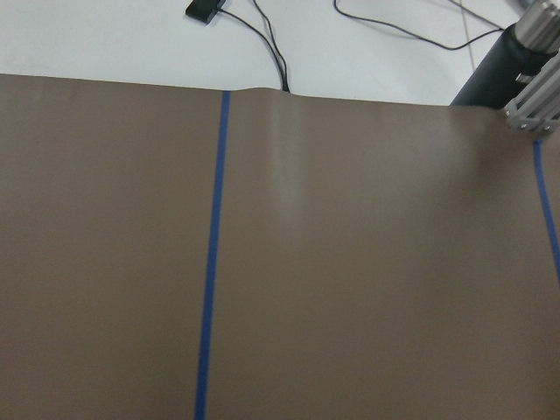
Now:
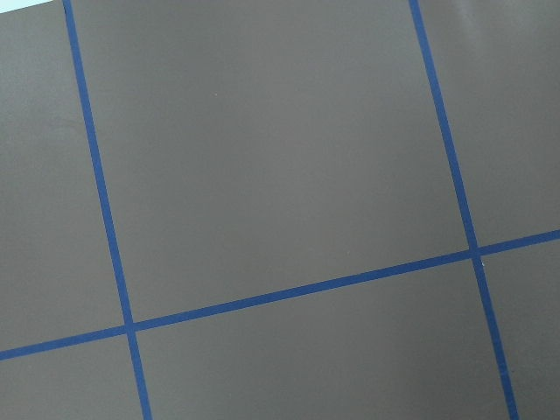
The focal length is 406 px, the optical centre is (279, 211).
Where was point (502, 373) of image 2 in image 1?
out of view
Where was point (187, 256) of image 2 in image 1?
out of view
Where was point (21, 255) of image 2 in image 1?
out of view
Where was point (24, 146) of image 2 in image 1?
out of view
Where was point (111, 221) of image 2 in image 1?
out of view
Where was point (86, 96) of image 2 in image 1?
out of view
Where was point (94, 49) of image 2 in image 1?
out of view
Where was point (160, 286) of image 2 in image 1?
out of view
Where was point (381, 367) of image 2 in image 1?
out of view
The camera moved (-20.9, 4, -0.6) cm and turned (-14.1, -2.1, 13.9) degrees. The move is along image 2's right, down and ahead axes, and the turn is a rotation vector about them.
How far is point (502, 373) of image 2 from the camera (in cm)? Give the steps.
In image 1: out of view, so can't triangulate
Estimated depth ≈ 45.4 cm
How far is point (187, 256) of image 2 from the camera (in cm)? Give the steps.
In image 1: out of view, so can't triangulate
Estimated depth ≈ 47.1 cm
